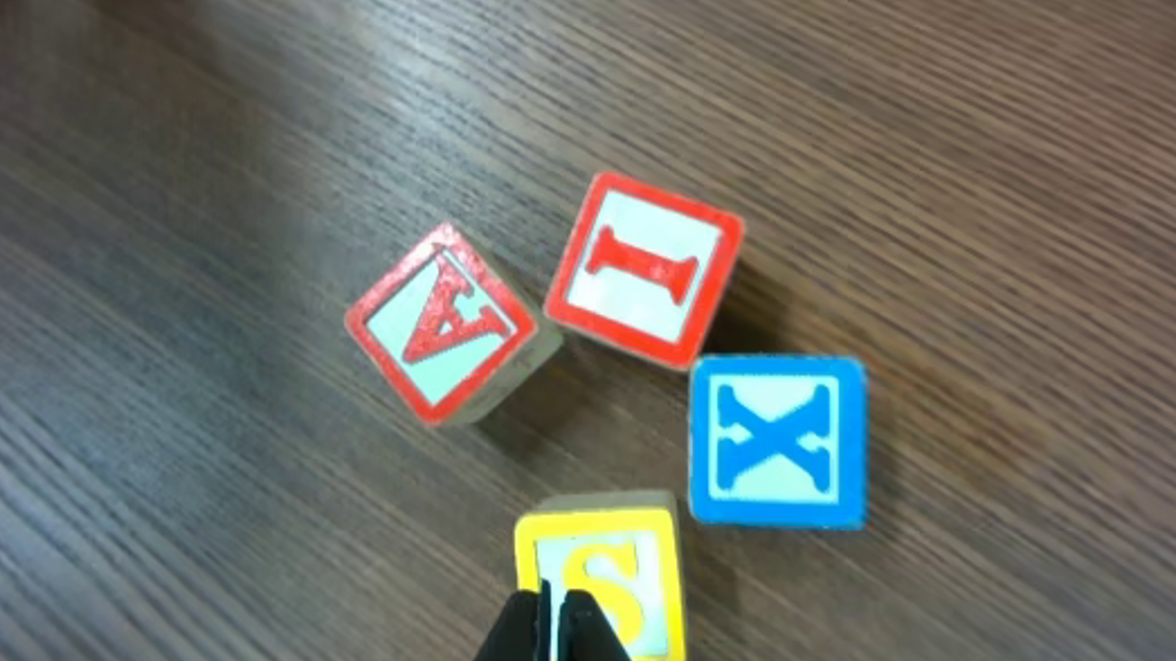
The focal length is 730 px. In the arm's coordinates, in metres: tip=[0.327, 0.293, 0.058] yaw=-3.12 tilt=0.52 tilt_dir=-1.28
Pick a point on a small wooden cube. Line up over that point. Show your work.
Small wooden cube: pixel (596, 540)
Spot straight below the gripper: (585, 563)
Gap right in the image ≈ 0.002 m
Gap up in the image ≈ 0.004 m
Image right, in the arm's axes = (cos(yaw), sin(yaw)) = (cos(-3.12), sin(-3.12)) = (-1.000, -0.022)
Image up, in the arm's axes = (-sin(yaw), cos(yaw)) = (0.022, -1.000)
Move = gap right · image right + gap up · image up = 0.002 · (-1.000, -0.022) + 0.004 · (0.022, -1.000) = (-0.002, -0.004) m
Target = tip + move = (0.327, 0.293) + (-0.002, -0.004) = (0.325, 0.289) m
Distance to move = √((-0.002)² + (-0.004)²) = 0.004 m
Lined up to begin with (within 0.02 m)? 0.004 < 0.02, so yes
